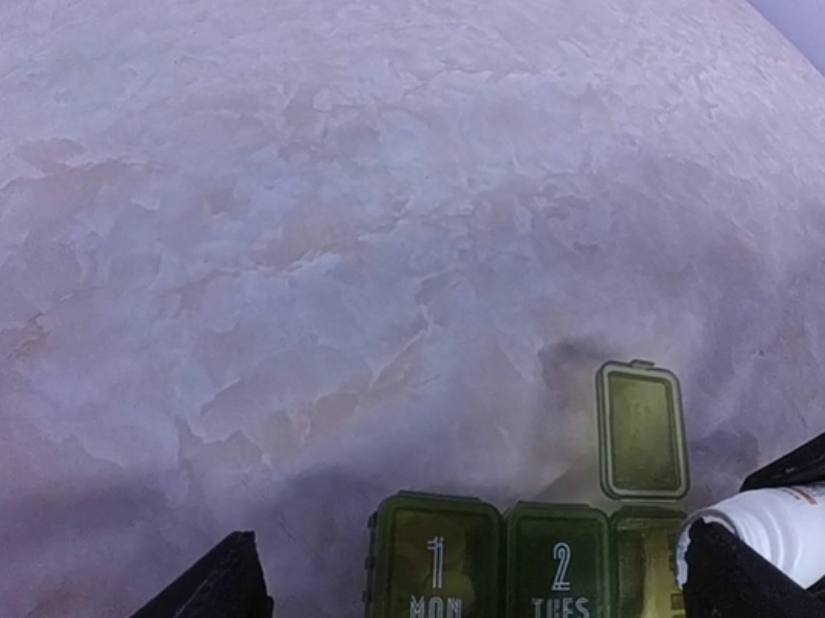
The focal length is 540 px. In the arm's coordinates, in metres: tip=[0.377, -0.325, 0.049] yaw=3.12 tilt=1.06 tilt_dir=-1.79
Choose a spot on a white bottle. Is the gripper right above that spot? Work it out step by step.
White bottle: at (805, 530)
Going straight down, the gripper lands at: (450, 567)
Gap right in the picture ≈ 0.085 m
Gap up in the picture ≈ 0.000 m
Picture right, in the arm's axes = (cos(yaw), sin(yaw)) = (cos(3.12), sin(3.12)) = (-1.000, 0.022)
Picture up, in the arm's axes = (-sin(yaw), cos(yaw)) = (-0.022, -1.000)
Move = gap right × picture right + gap up × picture up = 0.085 × (-1.000, 0.022) + 0.000 × (-0.022, -1.000) = (-0.085, 0.002) m
Goal = tip + move = (0.377, -0.325) + (-0.085, 0.002) = (0.292, -0.323) m
Length of the move = √((-0.085)² + 0.002²) = 0.085 m
Lined up (within 0.02 m)? 0.085 ≥ 0.02, so no
